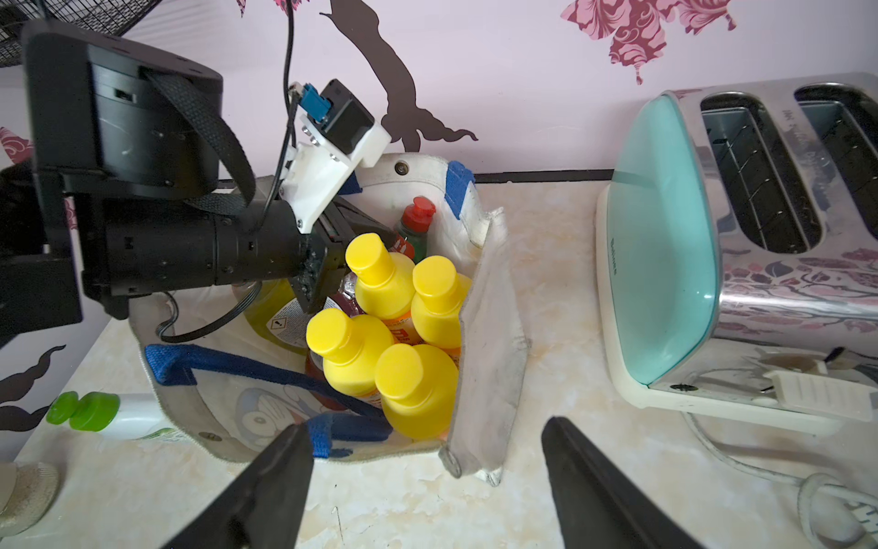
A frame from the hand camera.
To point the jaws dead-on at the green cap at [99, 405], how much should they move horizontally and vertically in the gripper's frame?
Left: 0.301 m / down: 0.145 m
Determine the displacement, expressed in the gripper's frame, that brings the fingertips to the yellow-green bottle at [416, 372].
Left: 0.007 m / down: 0.034 m / forward: 0.060 m
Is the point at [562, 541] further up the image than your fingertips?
No
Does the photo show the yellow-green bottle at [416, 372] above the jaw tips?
Yes
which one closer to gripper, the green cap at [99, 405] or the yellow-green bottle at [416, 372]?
The yellow-green bottle
